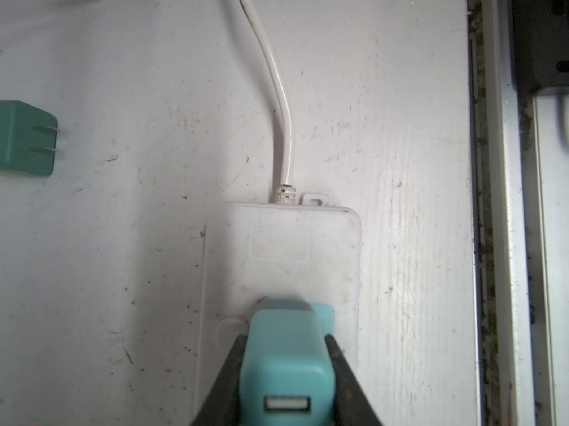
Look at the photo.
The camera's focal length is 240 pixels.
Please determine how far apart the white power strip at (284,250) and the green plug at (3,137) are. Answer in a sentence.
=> The distance separating the white power strip at (284,250) and the green plug at (3,137) is roughly 18.3 cm.
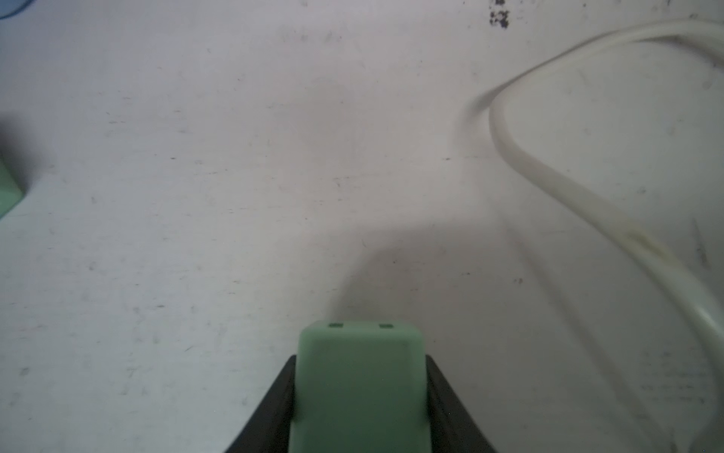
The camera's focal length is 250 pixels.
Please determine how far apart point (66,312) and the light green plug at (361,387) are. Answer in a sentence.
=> The distance separating point (66,312) and the light green plug at (361,387) is roughly 15.1 cm.
